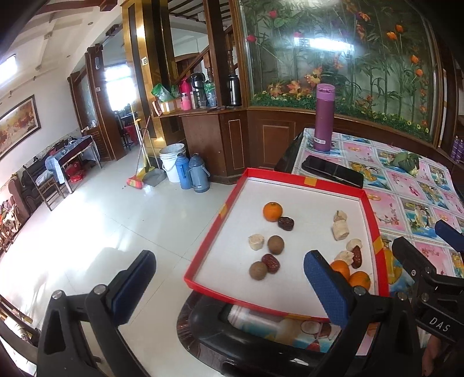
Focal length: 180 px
Input: Ignore everything else; how wide is the orange at pixel (273, 210) (centimeters)? Number only.
Output: 3.1
Input: nearer the camera? the brown round fruit at pixel (258, 270) or the purple bottle at pixel (326, 90)
Output: brown round fruit
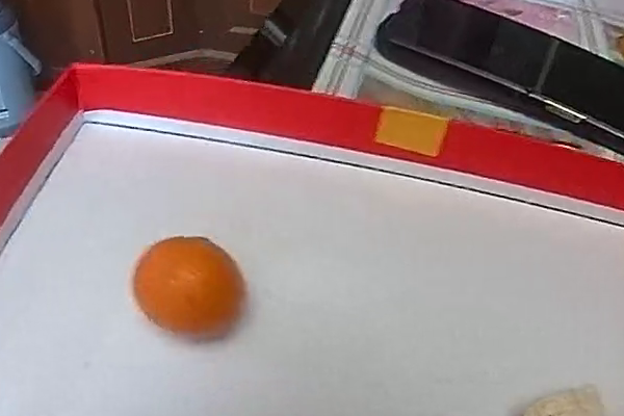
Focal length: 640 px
Input: nearer the camera? the orange at pixel (189, 290) or the black phone
Output: orange
